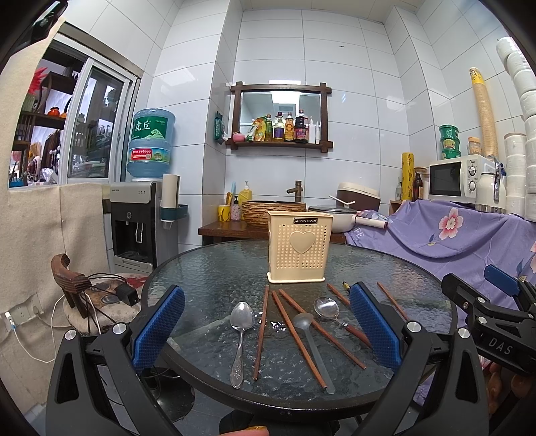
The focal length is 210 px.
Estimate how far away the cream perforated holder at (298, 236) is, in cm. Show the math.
True size ~ 13.6 cm
Edge pixels: (268, 247), (328, 247)
Size in pixels = 328 - 268 = 60 px
Distance = focal length * true size / size in pixels = 210 * 13.6 / 60 = 47.6 cm
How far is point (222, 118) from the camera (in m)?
1.311
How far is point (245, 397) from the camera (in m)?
0.153
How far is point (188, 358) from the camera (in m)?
0.207
